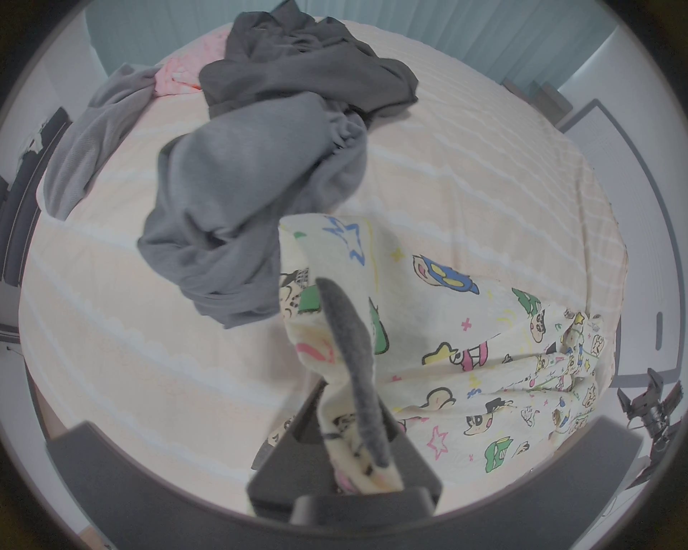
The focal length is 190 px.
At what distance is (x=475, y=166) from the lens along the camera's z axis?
7.71 inches

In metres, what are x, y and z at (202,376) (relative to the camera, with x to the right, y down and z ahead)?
(-0.100, 0.072, 0.102)

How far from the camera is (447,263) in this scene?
0.151 meters

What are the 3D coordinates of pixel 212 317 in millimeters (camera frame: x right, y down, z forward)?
(-88, 29, 108)

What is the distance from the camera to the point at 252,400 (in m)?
0.105

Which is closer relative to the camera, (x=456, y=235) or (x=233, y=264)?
(x=233, y=264)

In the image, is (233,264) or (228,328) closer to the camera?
(233,264)

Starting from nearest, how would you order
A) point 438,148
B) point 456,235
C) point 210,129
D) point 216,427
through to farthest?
point 210,129 → point 216,427 → point 456,235 → point 438,148

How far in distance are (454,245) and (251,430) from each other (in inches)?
8.87

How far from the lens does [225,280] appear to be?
87 mm

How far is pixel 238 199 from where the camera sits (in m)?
0.075

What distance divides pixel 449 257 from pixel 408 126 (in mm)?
175

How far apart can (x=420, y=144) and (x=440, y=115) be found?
121 mm

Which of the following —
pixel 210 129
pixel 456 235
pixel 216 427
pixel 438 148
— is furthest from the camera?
pixel 438 148

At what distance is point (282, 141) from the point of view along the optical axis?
8.2cm

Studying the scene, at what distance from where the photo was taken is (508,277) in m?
0.163

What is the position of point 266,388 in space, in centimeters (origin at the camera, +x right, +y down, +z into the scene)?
(-5.2, 7.7, 10.9)

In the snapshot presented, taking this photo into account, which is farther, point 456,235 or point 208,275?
point 456,235

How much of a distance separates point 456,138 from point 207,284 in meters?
0.334

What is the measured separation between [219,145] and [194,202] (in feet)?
0.104

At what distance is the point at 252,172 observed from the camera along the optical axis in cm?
7.7

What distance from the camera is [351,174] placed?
0.125 meters

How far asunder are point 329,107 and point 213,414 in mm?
246
